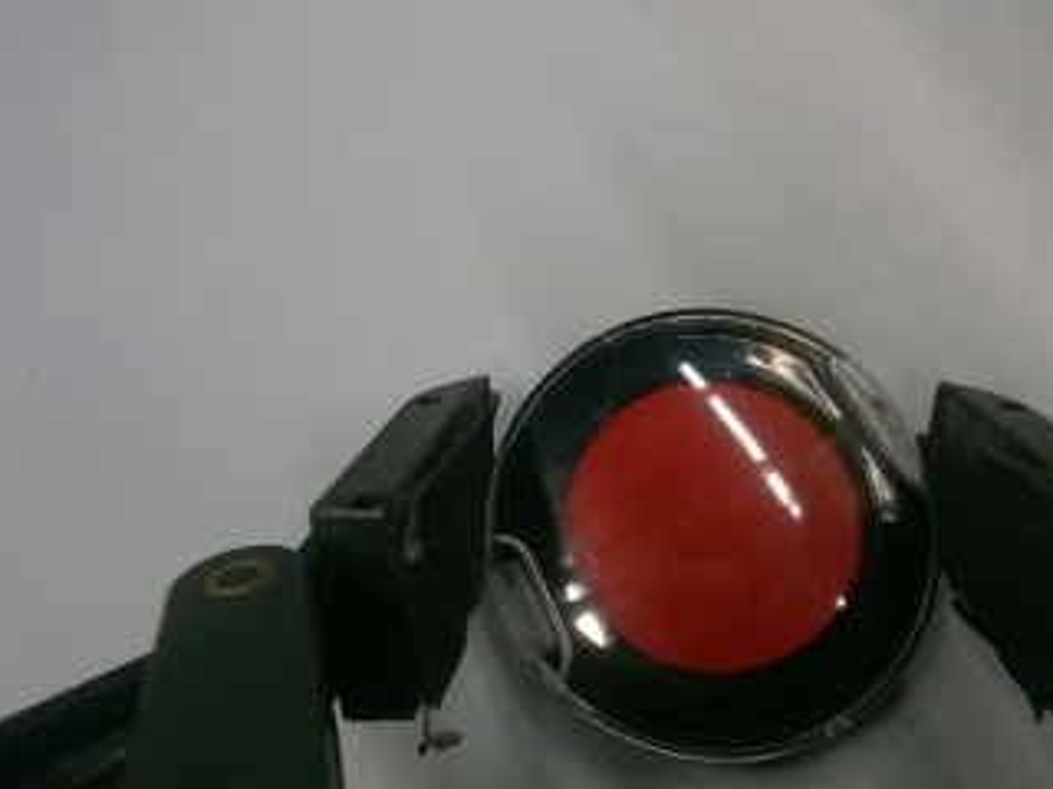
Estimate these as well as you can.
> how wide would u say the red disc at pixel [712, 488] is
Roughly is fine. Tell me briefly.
My estimate is 3 cm.
